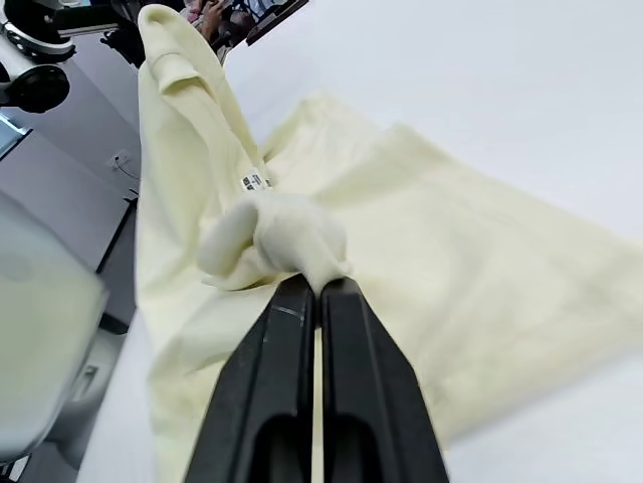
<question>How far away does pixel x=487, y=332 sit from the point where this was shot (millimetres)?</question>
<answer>115</answer>
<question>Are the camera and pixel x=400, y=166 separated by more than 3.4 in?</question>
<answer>yes</answer>
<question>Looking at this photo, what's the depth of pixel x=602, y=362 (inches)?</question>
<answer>3.8</answer>
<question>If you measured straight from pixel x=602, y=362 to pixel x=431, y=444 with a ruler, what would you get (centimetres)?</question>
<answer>8.3</answer>
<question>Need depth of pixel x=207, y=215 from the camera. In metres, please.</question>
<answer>0.208</answer>
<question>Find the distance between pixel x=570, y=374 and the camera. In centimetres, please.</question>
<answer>9.9</answer>
